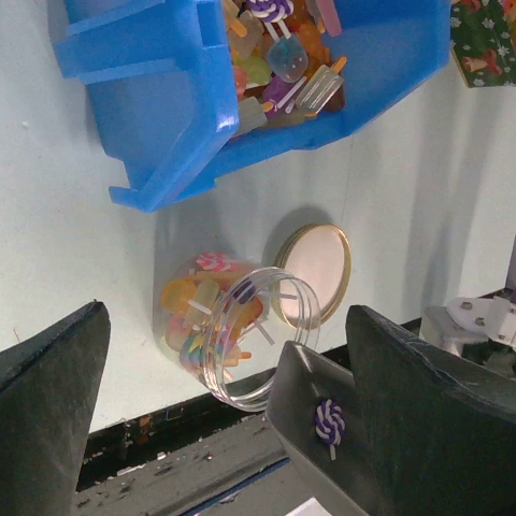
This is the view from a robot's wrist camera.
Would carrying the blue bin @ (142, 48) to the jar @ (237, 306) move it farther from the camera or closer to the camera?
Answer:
Farther
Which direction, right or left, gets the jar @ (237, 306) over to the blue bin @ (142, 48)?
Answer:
Left
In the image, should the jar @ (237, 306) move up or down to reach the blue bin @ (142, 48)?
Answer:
Up
